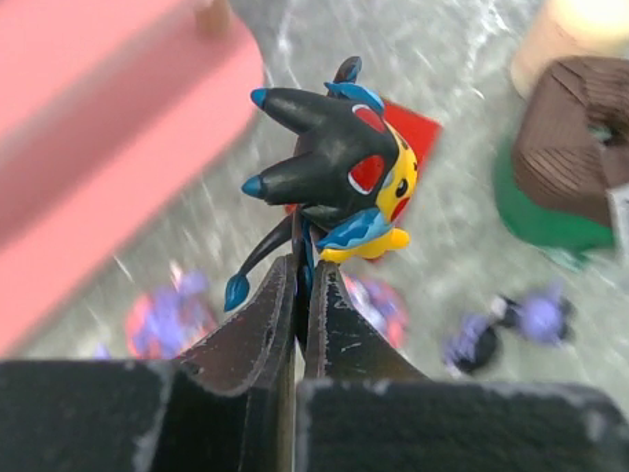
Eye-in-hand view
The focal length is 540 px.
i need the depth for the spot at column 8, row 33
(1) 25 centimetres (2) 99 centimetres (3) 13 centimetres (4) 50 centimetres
(1) 25 centimetres
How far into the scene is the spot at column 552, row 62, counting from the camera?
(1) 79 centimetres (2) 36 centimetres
(2) 36 centimetres
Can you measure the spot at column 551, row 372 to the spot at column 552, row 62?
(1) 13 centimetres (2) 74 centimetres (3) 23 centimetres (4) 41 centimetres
(3) 23 centimetres
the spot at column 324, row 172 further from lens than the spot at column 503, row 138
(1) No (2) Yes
(1) No
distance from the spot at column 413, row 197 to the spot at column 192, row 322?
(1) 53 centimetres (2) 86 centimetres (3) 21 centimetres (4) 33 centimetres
(3) 21 centimetres
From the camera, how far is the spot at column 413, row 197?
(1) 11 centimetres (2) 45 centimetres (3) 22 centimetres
(2) 45 centimetres
